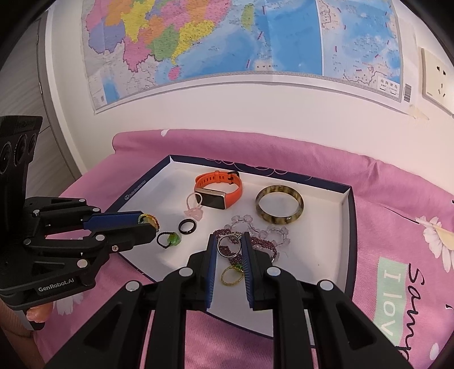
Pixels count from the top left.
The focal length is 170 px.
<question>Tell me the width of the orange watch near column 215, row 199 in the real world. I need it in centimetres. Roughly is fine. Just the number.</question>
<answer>6</answer>
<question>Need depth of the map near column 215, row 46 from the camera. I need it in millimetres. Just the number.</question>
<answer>213</answer>
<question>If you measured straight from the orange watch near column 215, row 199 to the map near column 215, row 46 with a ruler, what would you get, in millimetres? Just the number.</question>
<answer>257</answer>
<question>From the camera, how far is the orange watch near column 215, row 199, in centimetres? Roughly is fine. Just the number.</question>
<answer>21</answer>
